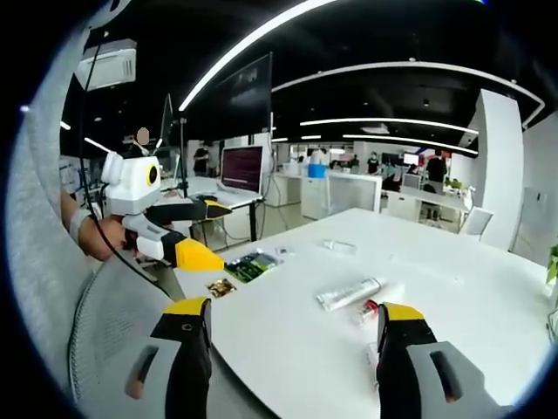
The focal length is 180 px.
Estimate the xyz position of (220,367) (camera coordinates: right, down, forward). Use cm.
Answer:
(-11.7, 24.7, 21.4)

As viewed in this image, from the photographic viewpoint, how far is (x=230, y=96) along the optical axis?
2.346ft

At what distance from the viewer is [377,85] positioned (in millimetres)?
2586

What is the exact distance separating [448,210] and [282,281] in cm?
447.0

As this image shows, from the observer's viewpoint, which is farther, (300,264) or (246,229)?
(246,229)

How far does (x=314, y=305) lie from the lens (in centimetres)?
37.8

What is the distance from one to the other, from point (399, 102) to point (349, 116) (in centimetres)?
176.7

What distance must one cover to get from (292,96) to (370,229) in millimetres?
4278

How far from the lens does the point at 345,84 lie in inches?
111.98

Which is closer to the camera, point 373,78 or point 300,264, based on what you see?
point 300,264

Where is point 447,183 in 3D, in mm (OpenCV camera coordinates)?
(3747, -836, 3167)

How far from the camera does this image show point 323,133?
540.6 centimetres

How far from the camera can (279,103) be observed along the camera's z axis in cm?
430.2

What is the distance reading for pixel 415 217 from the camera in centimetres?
229.7

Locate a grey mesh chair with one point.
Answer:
(105, 313)

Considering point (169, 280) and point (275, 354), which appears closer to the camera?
point (275, 354)

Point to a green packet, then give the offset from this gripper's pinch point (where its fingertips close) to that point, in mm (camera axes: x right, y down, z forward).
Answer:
[250,264], offset (-130, 81, 399)

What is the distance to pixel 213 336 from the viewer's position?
0.274 meters

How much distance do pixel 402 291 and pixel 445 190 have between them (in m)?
4.156
